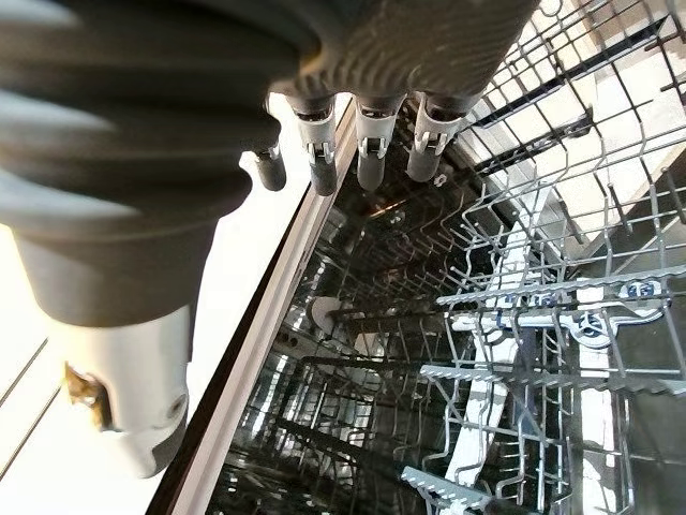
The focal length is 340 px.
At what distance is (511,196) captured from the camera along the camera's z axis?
0.44 metres

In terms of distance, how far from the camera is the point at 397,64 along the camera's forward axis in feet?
0.24

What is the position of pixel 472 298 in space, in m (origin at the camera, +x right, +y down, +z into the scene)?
(0.150, 0.026, 0.350)

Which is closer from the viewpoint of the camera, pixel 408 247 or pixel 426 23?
pixel 426 23

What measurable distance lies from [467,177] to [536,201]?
0.333 ft

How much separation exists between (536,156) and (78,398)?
52.9cm

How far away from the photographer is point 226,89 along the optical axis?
5.2 cm

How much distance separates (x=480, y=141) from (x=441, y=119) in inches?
15.36

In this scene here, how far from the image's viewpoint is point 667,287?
24.2 cm

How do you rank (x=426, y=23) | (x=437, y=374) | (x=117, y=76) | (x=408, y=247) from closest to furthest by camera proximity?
(x=117, y=76)
(x=426, y=23)
(x=437, y=374)
(x=408, y=247)

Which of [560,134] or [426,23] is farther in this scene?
[560,134]

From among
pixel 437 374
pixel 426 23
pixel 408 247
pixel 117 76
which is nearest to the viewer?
pixel 117 76

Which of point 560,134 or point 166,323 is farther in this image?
point 560,134

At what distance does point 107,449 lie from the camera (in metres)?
0.08

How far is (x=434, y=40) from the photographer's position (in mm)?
67

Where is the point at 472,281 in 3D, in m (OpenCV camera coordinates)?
(0.184, 0.010, 0.429)

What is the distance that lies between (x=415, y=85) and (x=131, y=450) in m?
0.11

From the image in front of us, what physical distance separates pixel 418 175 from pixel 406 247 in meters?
0.42

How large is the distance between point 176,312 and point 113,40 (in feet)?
0.14

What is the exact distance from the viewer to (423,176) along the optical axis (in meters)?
0.18

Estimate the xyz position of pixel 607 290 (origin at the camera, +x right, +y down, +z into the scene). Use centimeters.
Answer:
(23.2, 1.4, 28.1)

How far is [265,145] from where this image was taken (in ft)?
0.22

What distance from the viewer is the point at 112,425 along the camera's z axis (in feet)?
0.23
